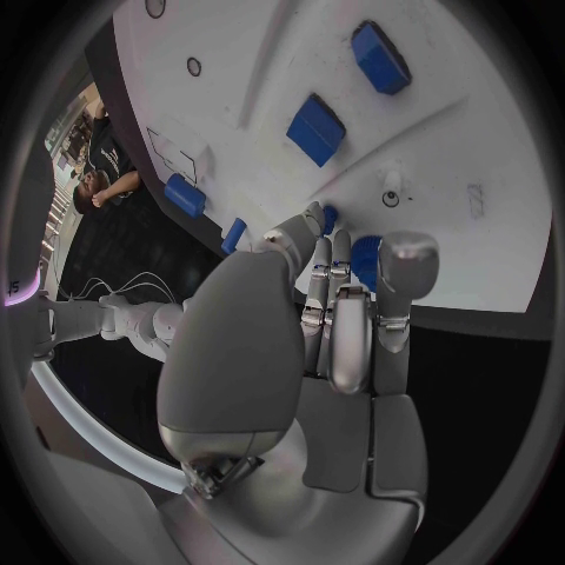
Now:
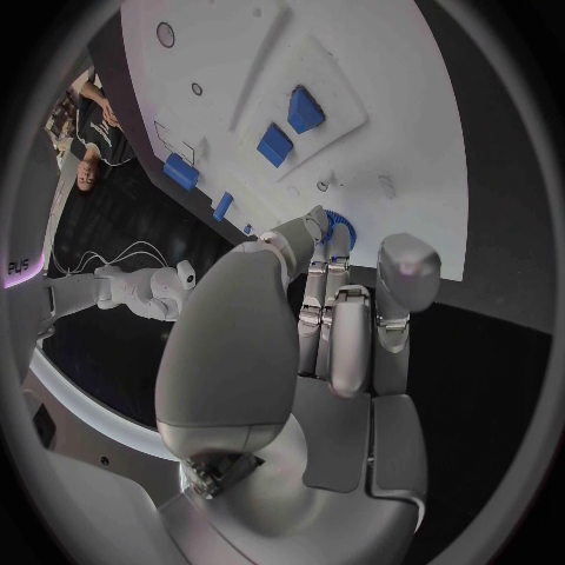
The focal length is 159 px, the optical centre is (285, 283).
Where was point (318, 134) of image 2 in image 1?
[392, 110]
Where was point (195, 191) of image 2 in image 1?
[203, 218]
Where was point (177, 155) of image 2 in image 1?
[179, 175]
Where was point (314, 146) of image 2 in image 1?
[381, 133]
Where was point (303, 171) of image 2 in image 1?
[351, 179]
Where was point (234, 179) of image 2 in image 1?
[248, 200]
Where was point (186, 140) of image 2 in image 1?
[184, 149]
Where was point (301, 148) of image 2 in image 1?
[360, 137]
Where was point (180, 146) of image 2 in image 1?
[179, 159]
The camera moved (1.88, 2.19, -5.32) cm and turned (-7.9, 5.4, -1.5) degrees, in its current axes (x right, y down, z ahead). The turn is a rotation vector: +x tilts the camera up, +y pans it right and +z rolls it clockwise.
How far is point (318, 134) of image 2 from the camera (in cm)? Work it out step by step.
Match in image 1: (392, 110)
Lens distortion: too large to triangulate
Estimated depth: about 9.0 cm
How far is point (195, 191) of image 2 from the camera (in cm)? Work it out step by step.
Match in image 1: (203, 218)
Lens distortion: too large to triangulate
Estimated depth: about 33.3 cm
